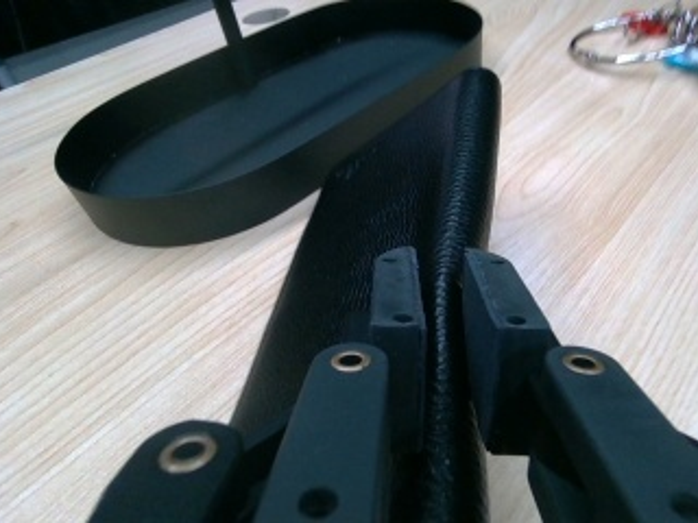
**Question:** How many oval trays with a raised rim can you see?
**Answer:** There is one oval tray.

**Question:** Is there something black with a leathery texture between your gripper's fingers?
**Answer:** Yes, there is.

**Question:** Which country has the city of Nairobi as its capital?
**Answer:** Kenya

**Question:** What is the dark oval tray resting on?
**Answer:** It is resting on a light wood-grain table.

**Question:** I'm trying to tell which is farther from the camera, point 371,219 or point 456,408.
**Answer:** point 371,219

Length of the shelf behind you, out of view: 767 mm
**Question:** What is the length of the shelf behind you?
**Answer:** 767 mm

